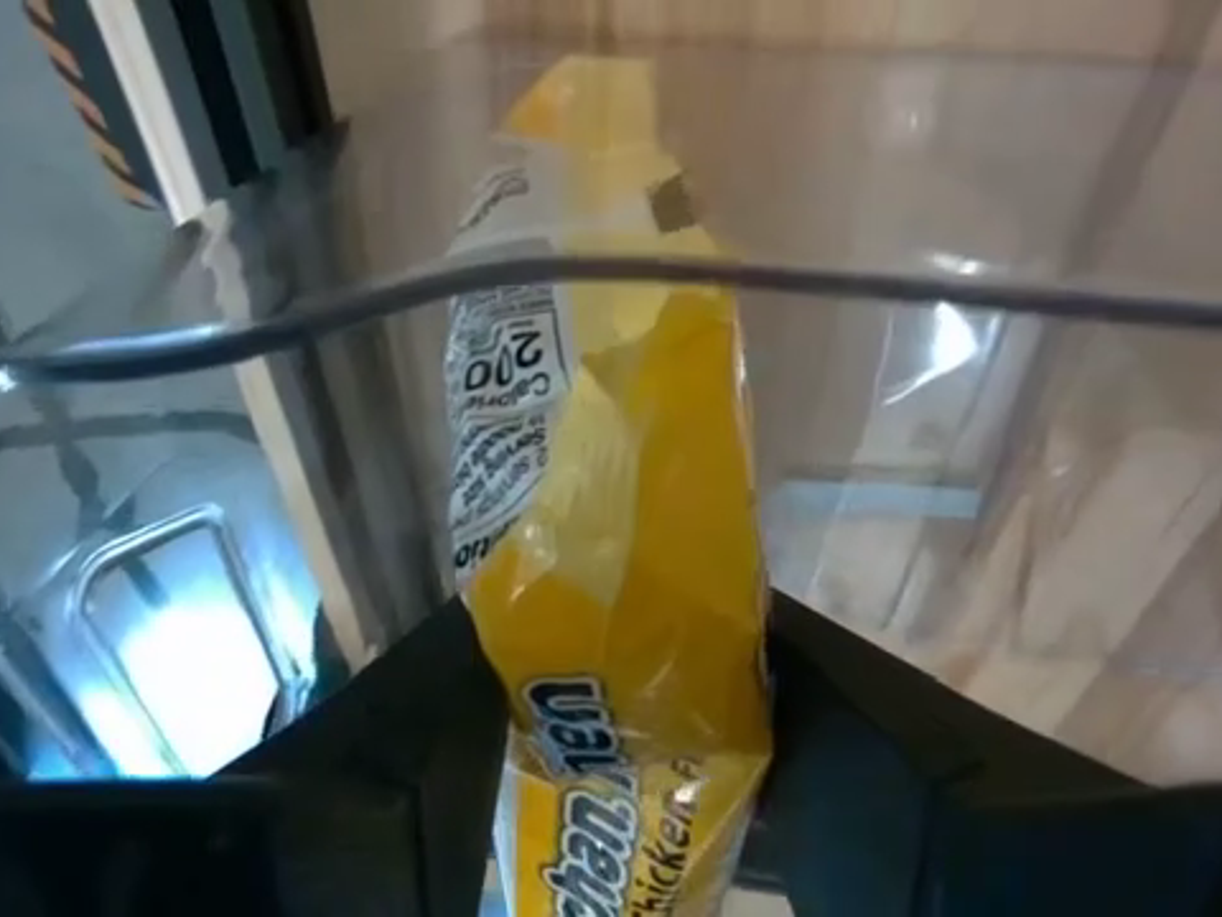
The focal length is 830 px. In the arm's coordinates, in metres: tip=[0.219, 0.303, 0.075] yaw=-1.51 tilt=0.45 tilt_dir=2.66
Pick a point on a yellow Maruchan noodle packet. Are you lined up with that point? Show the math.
Yellow Maruchan noodle packet: pixel (599, 436)
Going straight down, the gripper lands at: (620, 609)
Error right in the picture ≈ -0.003 m
Error up in the picture ≈ 0.036 m
Picture right, in the arm's axes = (cos(yaw), sin(yaw)) = (cos(-1.51), sin(-1.51)) = (0.061, -0.998)
Picture up, in the arm's axes = (-sin(yaw), cos(yaw)) = (0.998, 0.061)
Move = error right × picture right + error up × picture up = -0.003 × (0.061, -0.998) + 0.036 × (0.998, 0.061) = (0.036, 0.005) m
Goal = tip + move = (0.219, 0.303) + (0.036, 0.005) = (0.255, 0.308) m
Distance to move = √(0.036² + 0.005²) = 0.036 m
Lined up (within 0.02 m)? 0.036 ≥ 0.02, so no
